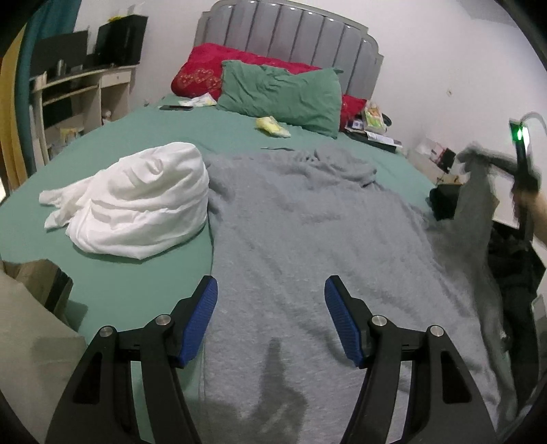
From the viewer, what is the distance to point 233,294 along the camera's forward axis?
208 mm

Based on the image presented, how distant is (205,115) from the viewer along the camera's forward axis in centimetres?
78.5

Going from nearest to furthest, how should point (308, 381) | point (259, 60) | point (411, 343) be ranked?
point (411, 343) < point (308, 381) < point (259, 60)

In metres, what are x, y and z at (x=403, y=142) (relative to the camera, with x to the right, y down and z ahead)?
(1.339, -0.818, 1.720)

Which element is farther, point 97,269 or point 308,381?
point 97,269

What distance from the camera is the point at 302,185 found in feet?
1.357

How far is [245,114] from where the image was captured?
35.04 inches

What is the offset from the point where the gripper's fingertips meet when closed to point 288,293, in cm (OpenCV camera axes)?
(2.0, 4.5, 10.2)

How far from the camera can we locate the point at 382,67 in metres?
1.241

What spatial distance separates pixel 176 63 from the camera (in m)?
1.168

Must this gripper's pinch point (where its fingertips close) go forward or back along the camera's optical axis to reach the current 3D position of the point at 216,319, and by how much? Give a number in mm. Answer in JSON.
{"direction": "forward", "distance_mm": 50}

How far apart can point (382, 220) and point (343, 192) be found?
0.362 feet

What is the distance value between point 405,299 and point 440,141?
7.981ft

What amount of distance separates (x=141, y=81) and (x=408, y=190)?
6.476ft

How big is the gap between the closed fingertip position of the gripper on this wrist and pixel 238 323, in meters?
0.089

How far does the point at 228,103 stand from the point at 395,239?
0.946 m

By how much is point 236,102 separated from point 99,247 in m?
0.929

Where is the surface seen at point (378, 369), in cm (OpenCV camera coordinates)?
(3.4, 4.7, 4.9)

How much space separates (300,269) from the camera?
0.266 m

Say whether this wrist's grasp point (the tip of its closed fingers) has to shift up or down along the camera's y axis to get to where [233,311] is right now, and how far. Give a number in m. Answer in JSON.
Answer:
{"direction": "down", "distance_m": 0.052}

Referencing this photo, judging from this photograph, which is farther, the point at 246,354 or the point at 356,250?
the point at 356,250

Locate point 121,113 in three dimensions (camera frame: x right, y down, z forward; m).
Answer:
(-1.206, -0.886, 1.205)

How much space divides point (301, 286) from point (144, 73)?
191.9cm

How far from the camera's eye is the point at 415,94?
1362mm

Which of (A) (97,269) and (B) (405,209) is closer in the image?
(A) (97,269)

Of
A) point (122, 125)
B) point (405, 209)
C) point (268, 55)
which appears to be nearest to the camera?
point (405, 209)

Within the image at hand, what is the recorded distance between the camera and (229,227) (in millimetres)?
275
